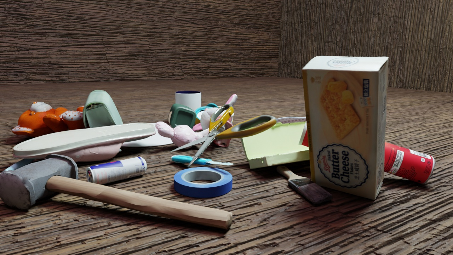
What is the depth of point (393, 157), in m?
0.544
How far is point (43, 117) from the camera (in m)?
0.767
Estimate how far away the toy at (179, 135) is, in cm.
73.6
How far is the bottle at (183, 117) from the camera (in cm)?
90.0
